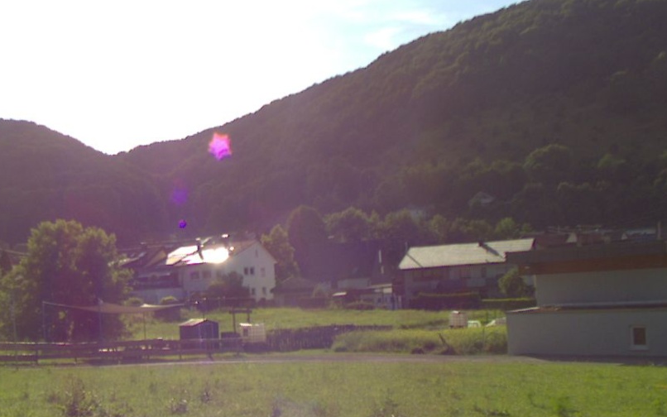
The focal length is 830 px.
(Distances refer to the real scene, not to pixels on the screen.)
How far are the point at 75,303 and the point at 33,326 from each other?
375cm

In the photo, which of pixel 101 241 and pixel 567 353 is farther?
pixel 101 241

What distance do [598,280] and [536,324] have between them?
12.0 ft

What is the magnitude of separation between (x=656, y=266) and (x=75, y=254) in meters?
39.9

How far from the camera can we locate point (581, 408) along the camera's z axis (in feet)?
56.4

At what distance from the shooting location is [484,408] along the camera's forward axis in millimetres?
16770

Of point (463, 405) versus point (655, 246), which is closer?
point (463, 405)

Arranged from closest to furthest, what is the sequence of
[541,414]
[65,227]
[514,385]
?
1. [541,414]
2. [514,385]
3. [65,227]

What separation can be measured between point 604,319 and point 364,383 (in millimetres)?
18680

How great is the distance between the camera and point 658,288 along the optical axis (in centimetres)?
3856

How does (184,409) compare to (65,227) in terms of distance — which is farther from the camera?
(65,227)

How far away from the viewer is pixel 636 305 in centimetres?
3813

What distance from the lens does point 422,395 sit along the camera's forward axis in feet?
60.6

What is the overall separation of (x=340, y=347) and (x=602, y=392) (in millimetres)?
25353

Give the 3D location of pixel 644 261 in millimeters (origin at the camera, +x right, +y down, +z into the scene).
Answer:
(13291, 2406, 39069)

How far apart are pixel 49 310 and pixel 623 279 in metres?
35.0

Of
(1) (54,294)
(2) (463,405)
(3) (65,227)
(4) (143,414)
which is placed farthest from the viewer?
(3) (65,227)

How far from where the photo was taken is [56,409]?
1211cm

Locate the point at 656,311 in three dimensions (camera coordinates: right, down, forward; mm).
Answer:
(12866, 4206, 36225)

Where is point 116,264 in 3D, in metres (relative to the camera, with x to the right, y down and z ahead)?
(-16.64, 4.08, 61.44)

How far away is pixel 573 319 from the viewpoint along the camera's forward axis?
38.0 m

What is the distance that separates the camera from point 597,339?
37.4 meters

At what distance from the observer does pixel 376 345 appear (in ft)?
146
